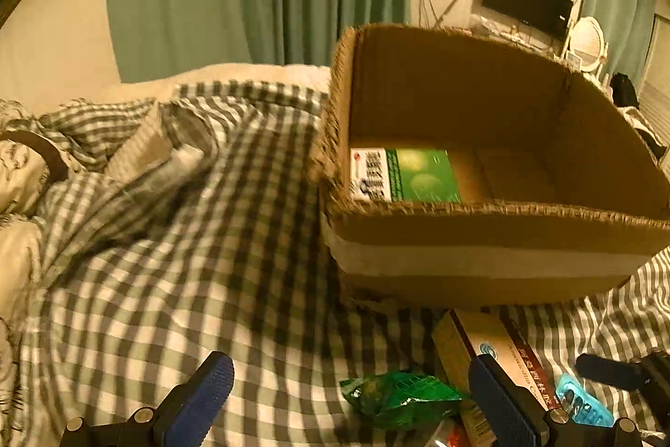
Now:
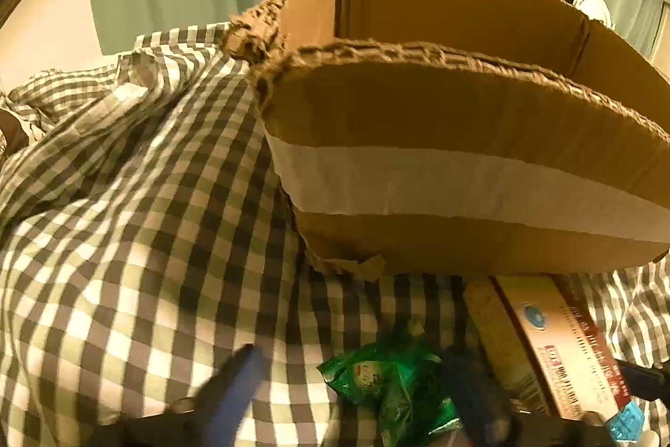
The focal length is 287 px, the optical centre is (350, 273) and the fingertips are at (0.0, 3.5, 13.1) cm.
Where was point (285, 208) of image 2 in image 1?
[321, 259]
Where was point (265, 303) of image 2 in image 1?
[306, 329]
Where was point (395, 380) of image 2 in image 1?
[393, 390]
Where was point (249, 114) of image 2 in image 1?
[283, 174]
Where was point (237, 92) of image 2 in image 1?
[271, 152]
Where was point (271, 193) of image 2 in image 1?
[306, 244]
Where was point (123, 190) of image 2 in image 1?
[185, 236]
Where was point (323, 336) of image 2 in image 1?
[347, 353]
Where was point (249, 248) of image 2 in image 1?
[293, 288]
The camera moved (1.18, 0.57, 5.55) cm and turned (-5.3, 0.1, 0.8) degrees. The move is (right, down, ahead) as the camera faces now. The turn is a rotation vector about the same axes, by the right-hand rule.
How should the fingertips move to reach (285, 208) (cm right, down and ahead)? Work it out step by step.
Same point in image 1: (321, 259)
Lens distortion: too large to triangulate
Estimated depth ≈ 15.7 cm
Right of the camera ≈ -3.7 cm
Down from the camera ≈ -3.7 cm
From the fingertips = (right, down, depth) - fingertips = (-3.7, -3.7, 15.7) - (0.0, 3.5, 13.1) = (-3.7, -7.2, 2.6) cm
Between the fingers? no
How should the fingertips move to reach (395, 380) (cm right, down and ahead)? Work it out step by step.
Same point in image 1: (393, 390)
Lens distortion: too large to triangulate
Estimated depth ≈ 12.5 cm
Right of the camera ≈ 2.1 cm
Down from the camera ≈ 4.9 cm
From the fingertips = (right, down, depth) - fingertips = (2.1, 4.9, 12.5) - (0.0, 3.5, 13.1) = (2.1, 1.4, -0.6) cm
Between the fingers? maybe
